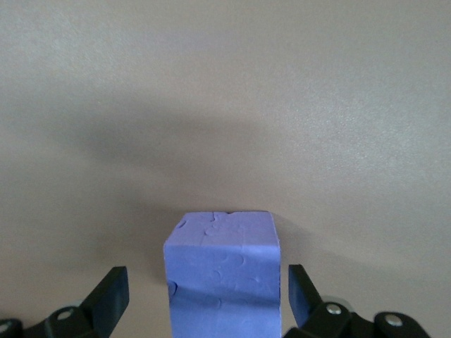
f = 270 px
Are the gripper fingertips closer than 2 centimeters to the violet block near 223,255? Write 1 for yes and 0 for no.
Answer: 0
